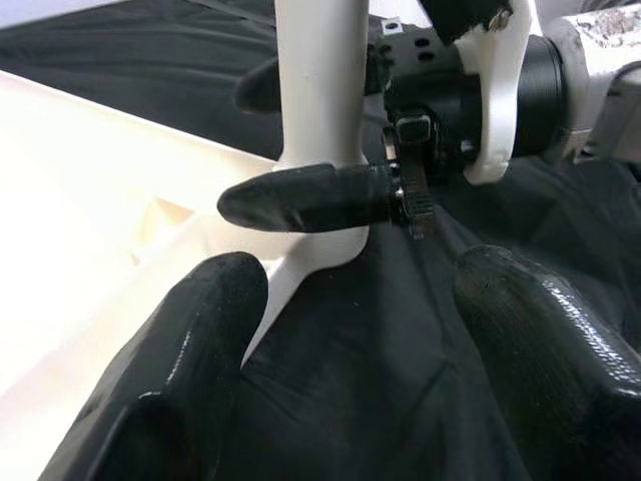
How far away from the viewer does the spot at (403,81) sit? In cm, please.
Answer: about 14.1 cm
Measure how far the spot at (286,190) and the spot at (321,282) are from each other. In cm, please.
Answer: about 9.7 cm
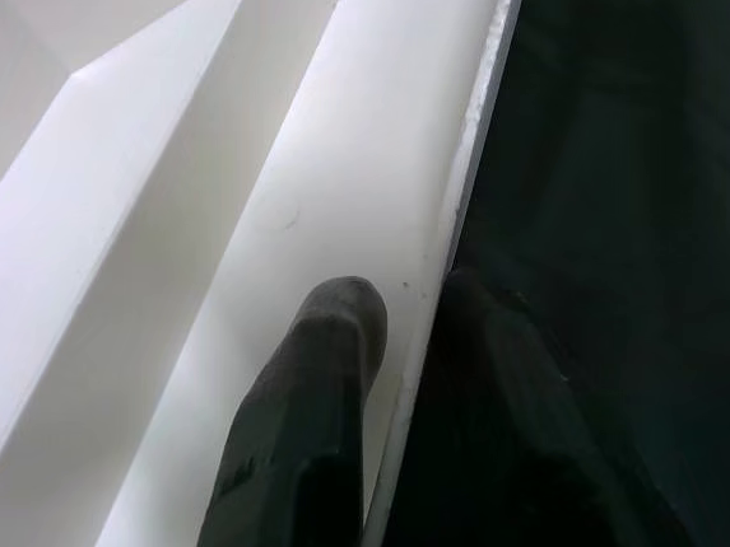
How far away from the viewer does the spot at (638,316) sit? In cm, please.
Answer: about 11.3 cm
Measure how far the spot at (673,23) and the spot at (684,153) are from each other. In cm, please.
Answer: about 4.4 cm
